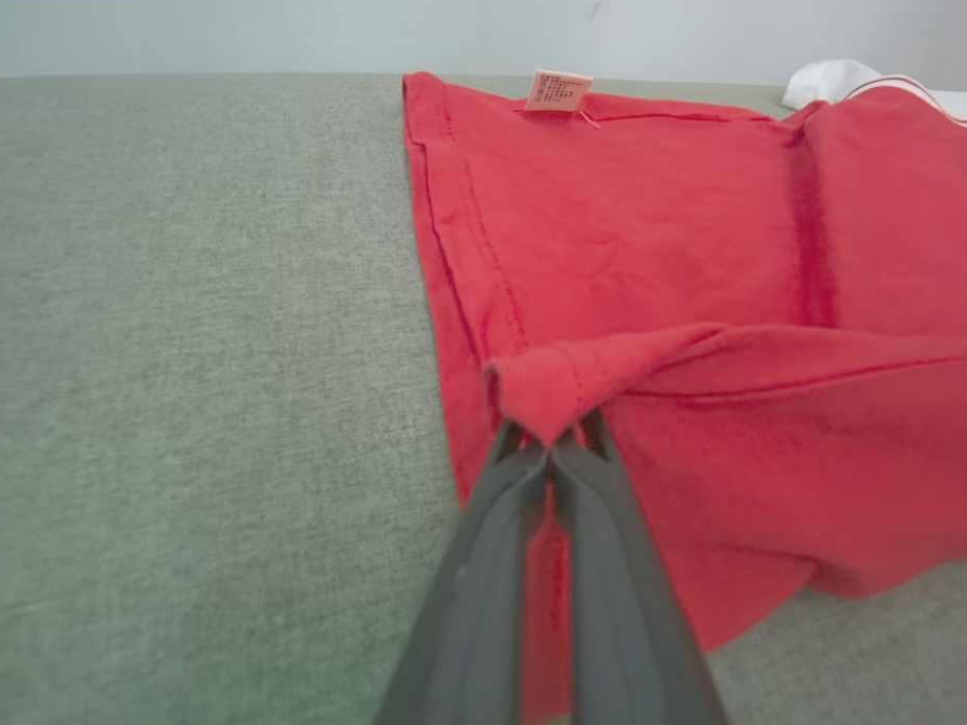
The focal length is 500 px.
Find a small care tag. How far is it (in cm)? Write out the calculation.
Location: (558, 88)
Opposite edges: (530, 90), (584, 98)
Span in the image = √((584 - 530)² + (98 - 90)²) = 55 px
Actual span ≈ 2.8 cm
Distance from the camera = focal length · actual span / span in the image = 500 · 2.8 / 55 = 25.5 cm
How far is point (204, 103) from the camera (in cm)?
22.0
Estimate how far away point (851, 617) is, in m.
0.128
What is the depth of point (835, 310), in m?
0.185
